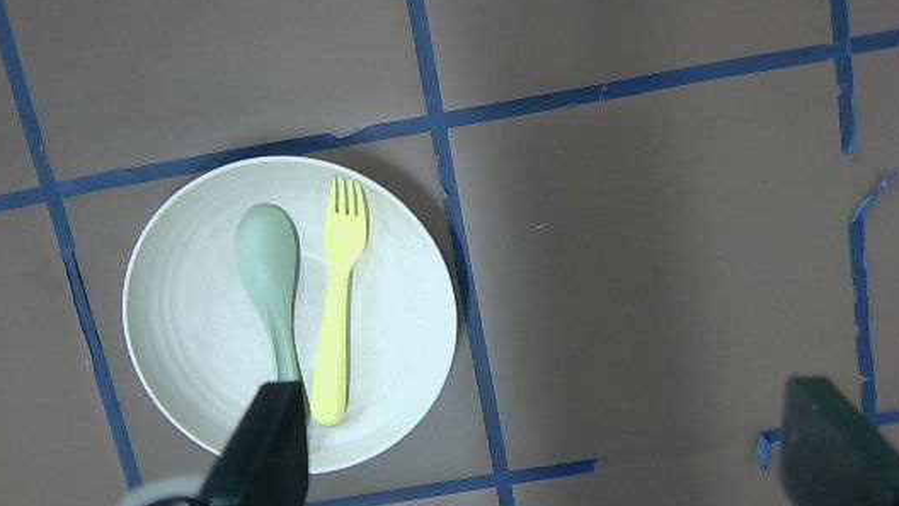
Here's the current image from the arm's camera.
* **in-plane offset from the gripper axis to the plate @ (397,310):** 7 cm to the left; 10 cm down
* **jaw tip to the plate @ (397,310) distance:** 34 cm
